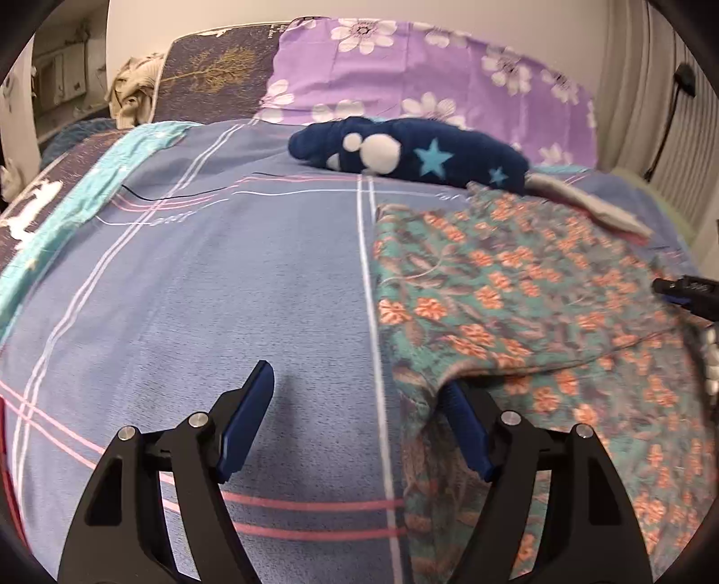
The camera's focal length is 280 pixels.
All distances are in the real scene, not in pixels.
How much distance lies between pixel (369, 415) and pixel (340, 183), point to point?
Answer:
25.8 cm
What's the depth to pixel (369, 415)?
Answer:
11.9 cm
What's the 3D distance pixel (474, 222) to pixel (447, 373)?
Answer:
17.7 cm
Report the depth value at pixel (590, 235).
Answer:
26.9 cm
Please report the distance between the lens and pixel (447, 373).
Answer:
10.3 cm
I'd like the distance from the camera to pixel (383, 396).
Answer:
12.6 cm
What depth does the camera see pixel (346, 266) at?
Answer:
19.3 cm
